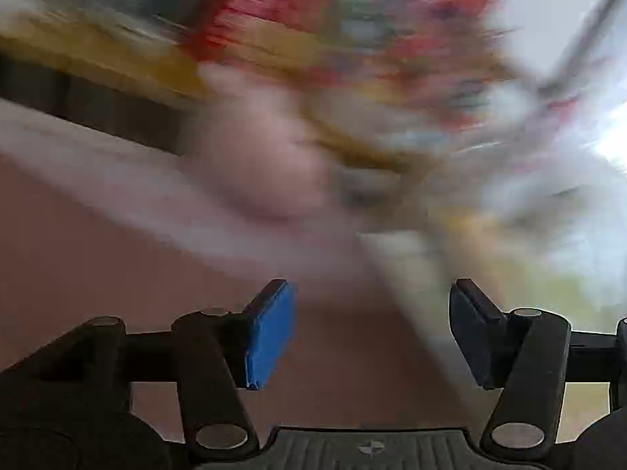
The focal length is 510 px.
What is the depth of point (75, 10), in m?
0.343
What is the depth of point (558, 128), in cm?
45.0
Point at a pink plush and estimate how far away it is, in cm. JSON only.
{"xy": [251, 145], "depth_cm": 33.3}
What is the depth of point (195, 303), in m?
0.250
